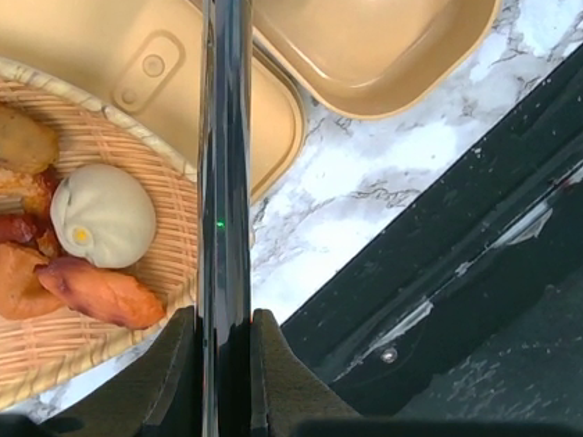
Need depth of the spot at [449, 210] from the camera. I need it in cm. Format: JSON
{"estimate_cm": 35.4}
Which one is deeper in the image, the spot at [243, 185] or the spot at [189, 132]? Format: JSON
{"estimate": "spot at [189, 132]"}
I'd like the distance from the camera to the spot at [292, 207]. I need it in cm. Format: JSON
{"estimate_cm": 34.0}
